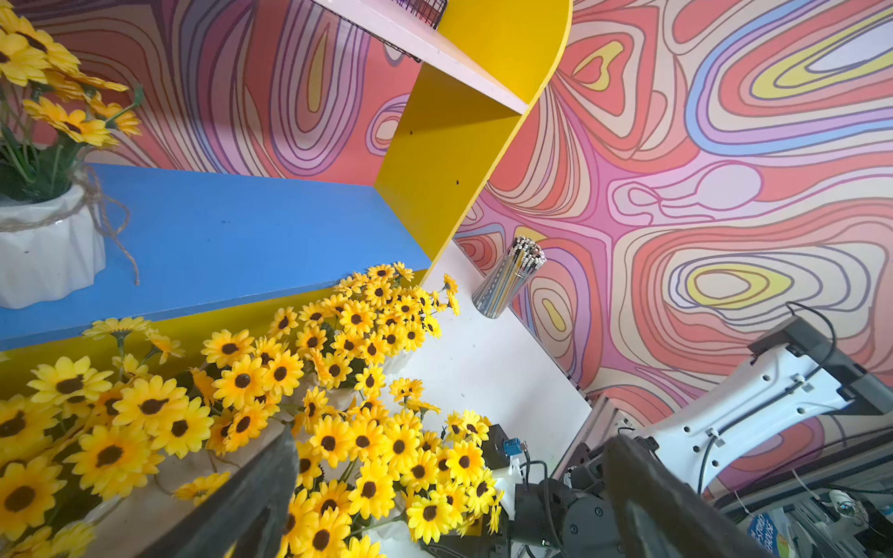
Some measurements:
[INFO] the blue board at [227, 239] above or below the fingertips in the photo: above
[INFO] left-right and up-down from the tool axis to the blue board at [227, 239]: 247 mm to the left, then 37 mm down
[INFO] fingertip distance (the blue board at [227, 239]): 365 mm
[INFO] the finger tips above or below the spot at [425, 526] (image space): above
